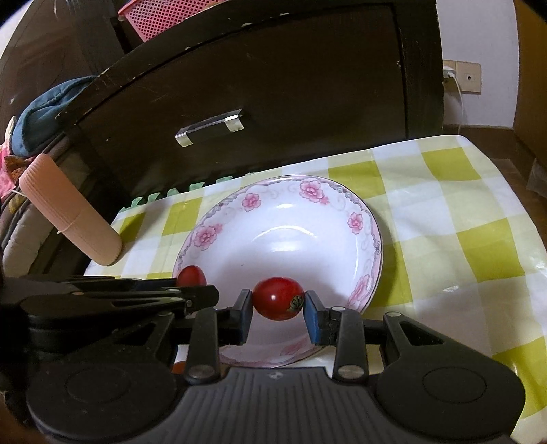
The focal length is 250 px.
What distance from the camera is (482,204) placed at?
0.585 feet

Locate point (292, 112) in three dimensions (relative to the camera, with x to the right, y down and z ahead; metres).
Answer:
(0.019, -0.139, 0.260)

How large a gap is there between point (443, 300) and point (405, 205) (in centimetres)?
9.8

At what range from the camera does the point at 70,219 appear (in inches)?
9.67

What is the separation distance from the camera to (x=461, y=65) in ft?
1.355

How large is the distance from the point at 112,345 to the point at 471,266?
22.8cm

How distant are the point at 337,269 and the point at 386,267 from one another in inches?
1.61

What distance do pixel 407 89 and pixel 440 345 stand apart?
25.5 cm

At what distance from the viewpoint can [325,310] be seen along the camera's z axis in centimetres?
10.4

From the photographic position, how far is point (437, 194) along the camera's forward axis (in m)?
0.207

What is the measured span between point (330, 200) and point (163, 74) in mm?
238

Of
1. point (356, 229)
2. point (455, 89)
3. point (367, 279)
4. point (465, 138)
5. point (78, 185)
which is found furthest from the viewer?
point (455, 89)

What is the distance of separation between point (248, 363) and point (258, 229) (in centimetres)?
13.6

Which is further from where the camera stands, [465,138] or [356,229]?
[465,138]

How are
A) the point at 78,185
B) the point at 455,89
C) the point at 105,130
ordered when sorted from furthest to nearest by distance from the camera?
1. the point at 455,89
2. the point at 78,185
3. the point at 105,130

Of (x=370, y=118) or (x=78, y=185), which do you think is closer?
(x=370, y=118)

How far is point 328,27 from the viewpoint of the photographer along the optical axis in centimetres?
17.6

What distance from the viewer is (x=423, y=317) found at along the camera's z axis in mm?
158

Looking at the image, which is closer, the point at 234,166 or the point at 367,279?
the point at 367,279

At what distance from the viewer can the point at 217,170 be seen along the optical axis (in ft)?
1.115

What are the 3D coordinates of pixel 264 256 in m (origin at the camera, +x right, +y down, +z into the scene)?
(-0.011, 0.018, 0.236)

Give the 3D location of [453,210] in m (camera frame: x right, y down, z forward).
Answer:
(0.163, -0.025, 0.192)

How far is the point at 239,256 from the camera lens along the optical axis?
0.245m
